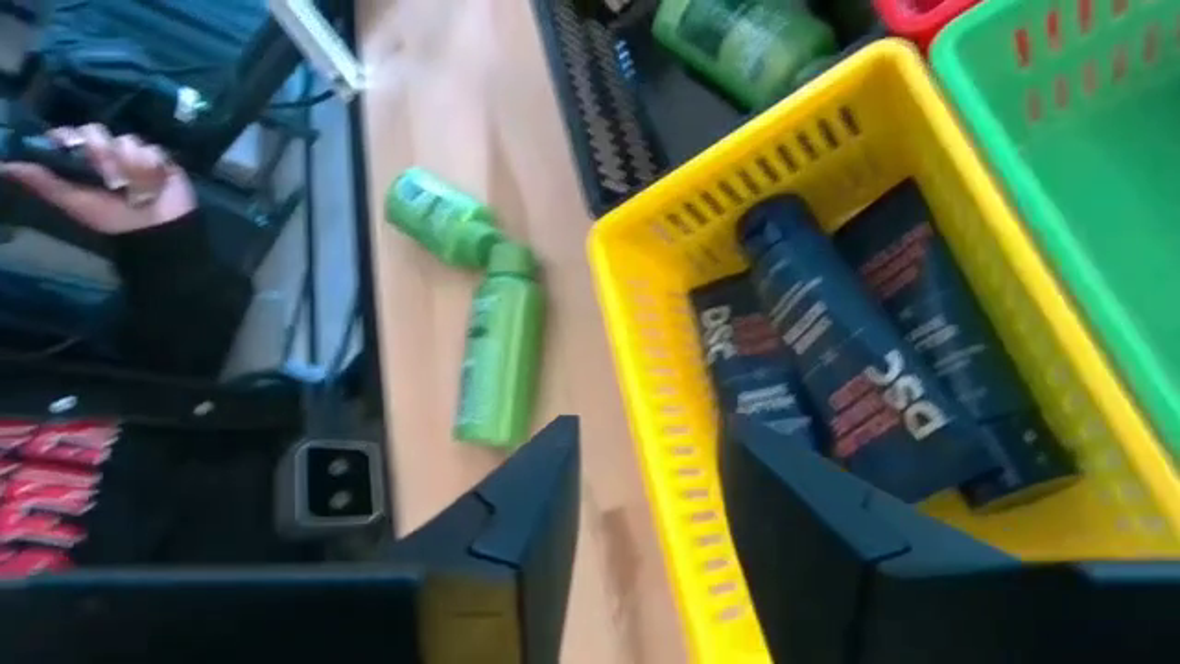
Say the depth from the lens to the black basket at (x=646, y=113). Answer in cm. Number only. 28.2
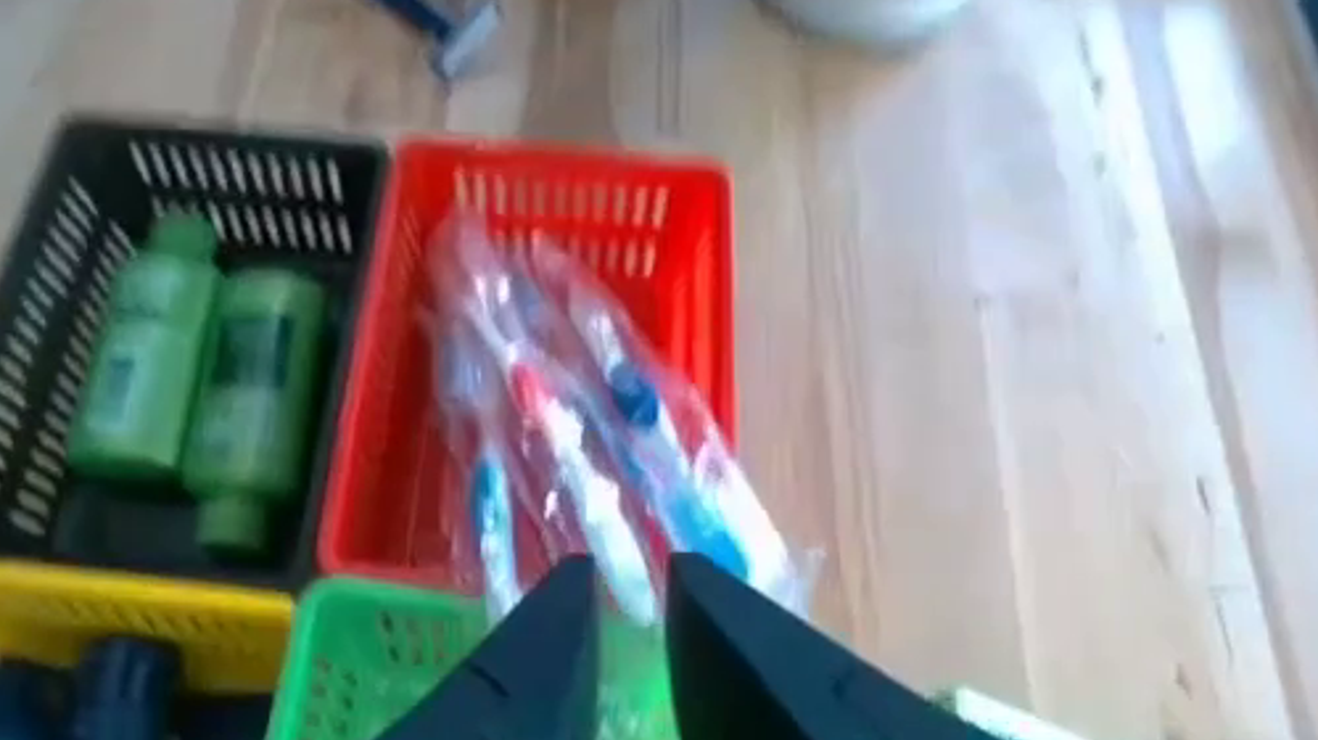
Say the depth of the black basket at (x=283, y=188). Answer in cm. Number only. 30.6
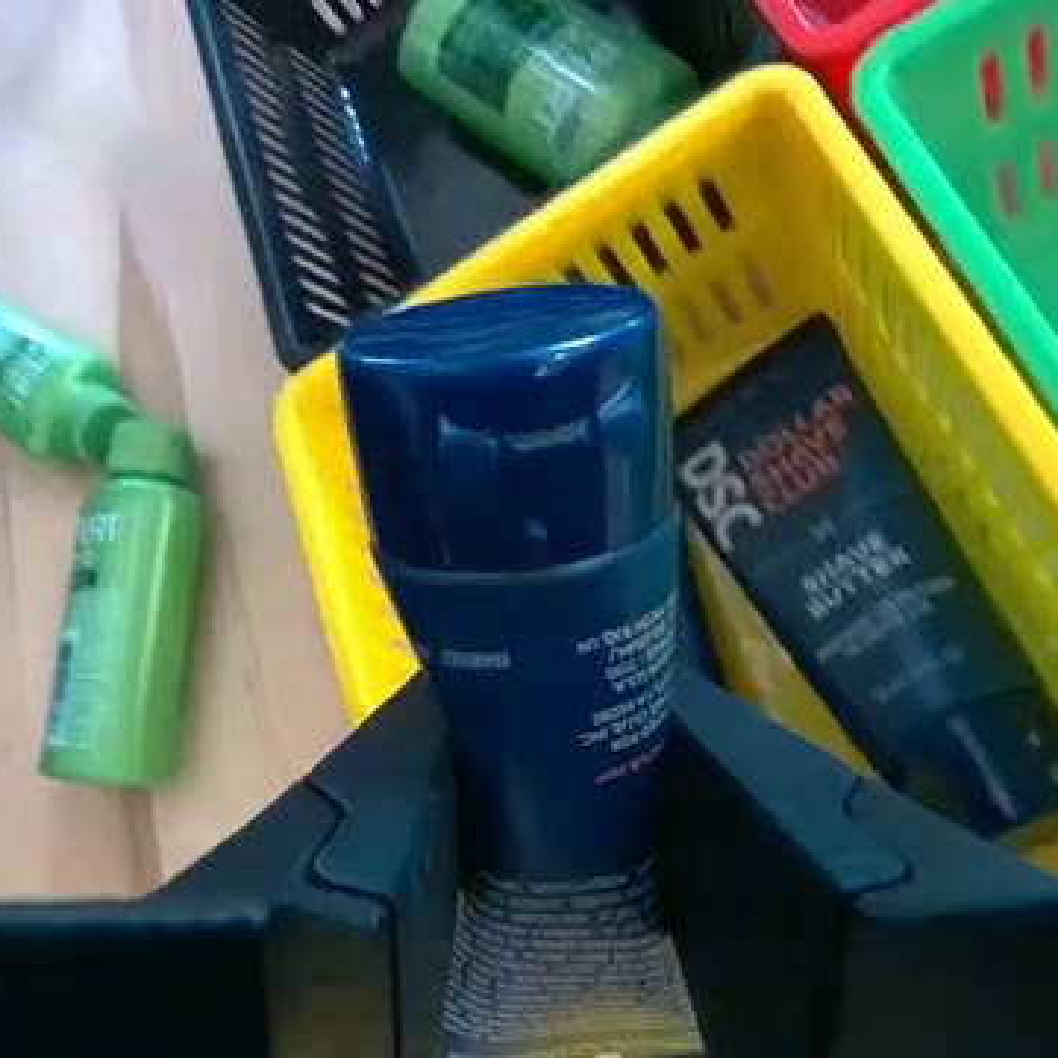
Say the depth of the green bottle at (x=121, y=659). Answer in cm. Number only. 24.4
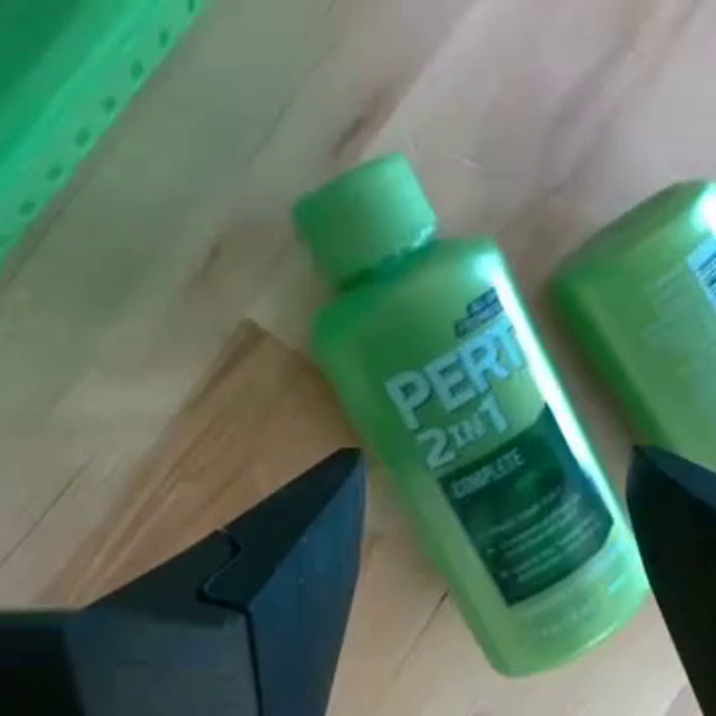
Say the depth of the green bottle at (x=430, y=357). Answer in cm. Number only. 10.8
